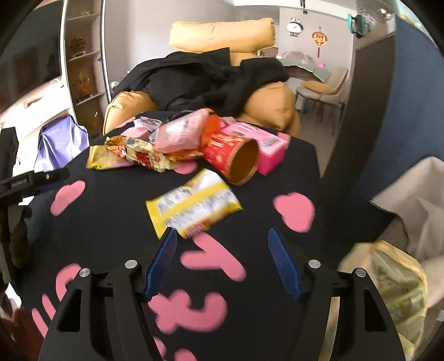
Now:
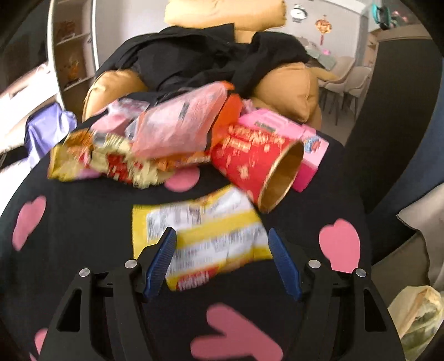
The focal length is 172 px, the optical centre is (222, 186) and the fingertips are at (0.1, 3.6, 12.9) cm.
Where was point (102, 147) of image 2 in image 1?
[133, 147]
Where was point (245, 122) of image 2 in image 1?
[224, 131]
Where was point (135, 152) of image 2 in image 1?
[156, 149]
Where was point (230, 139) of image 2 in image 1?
[212, 141]
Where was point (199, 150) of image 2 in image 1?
[195, 148]
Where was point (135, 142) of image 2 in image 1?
[156, 144]
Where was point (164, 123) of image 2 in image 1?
[174, 133]
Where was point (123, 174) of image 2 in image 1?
[147, 164]
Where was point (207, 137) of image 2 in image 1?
[199, 140]
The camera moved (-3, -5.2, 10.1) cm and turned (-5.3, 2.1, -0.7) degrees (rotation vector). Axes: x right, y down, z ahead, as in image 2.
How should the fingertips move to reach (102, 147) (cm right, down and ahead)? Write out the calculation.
Same point in image 1: (133, 147)
Lens distortion: too large to triangulate
Estimated depth ≈ 15.8 cm
Right of the camera ≈ -13.7 cm
Down from the camera ≈ -4.5 cm
Offset = (right, down, depth) - fingertips = (-13.7, -4.5, 15.8) - (0.1, 3.6, 12.9) = (-13.8, -8.1, 2.9) cm
Between the fingers? no
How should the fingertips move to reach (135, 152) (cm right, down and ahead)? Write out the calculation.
Same point in image 1: (156, 149)
Lens distortion: large, but it has little effect on this depth
Without the rotation = (156, 149) rotated by (5.3, -2.1, 0.7) degrees = (147, 130)
Shift in y = 130 - 152 = -22 px
Pixels from centre = 130 - 186 = -56 px
Depth = (focal length × move down - pixels from centre × move ahead) / shift = (172 × (-5.2) - (-56) × 10.1) / (-22) = (-894.4 - (-565.6)) / (-22) = -328.8 / (-22) = 14.9 cm
Right of the camera ≈ -8.4 cm
Down from the camera ≈ -3.3 cm
Offset = (right, down, depth) - fingertips = (-8.4, -3.3, 14.9) - (0.1, 3.6, 12.9) = (-8.5, -6.9, 2.0) cm
Between the fingers? no
